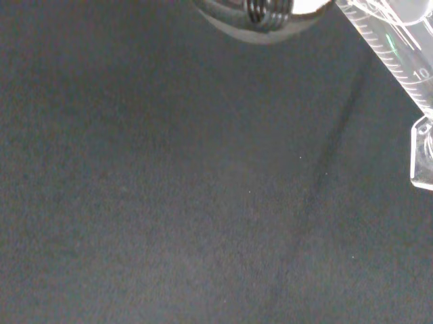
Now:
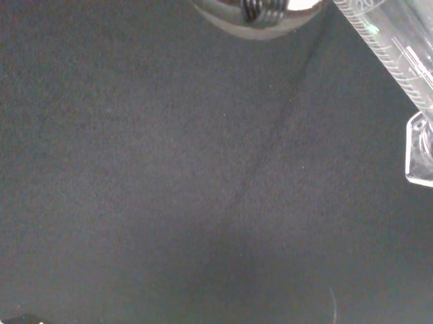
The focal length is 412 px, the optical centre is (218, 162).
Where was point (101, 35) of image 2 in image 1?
[118, 112]
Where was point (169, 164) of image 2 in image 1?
[189, 250]
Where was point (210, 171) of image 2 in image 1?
[236, 260]
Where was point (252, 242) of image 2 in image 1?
out of view
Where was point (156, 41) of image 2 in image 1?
[172, 115]
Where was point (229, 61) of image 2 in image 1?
[249, 133]
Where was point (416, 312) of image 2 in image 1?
out of view
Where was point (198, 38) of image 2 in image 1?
[215, 111]
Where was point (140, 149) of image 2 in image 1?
[157, 232]
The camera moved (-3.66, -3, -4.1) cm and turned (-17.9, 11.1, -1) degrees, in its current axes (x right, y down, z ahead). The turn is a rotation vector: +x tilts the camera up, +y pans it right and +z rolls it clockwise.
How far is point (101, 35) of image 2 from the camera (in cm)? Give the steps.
Match in image 1: (118, 112)
Lens distortion: small
Without the rotation = (118, 112) rotated by (17.9, -11.1, 1) degrees = (15, -41)
Shift in x = 15 - 101 = -86 px
Pixels from centre = 15 - 218 = -203 px
Depth = (focal length · move right - pixels from centre · move ahead) / shift = (412 · (-3.66) - (-203) · (-4.1)) / (-86) = (-1507.92 - 832.3) / (-86) = -2340.22 / (-86) = 27.2 cm
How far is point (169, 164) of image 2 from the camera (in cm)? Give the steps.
Match in image 1: (189, 250)
Lens distortion: small
Without the rotation = (189, 250) rotated by (17.9, -11.1, 1) degrees = (107, 119)
Shift in x = 107 - 169 = -62 px
Pixels from centre = 107 - 218 = -111 px
Depth = (focal length · move right - pixels from centre · move ahead) / shift = (412 · (-3.66) - (-111) · (-4.1)) / (-62) = (-1507.92 - 455.1) / (-62) = -1963.02 / (-62) = 31.7 cm
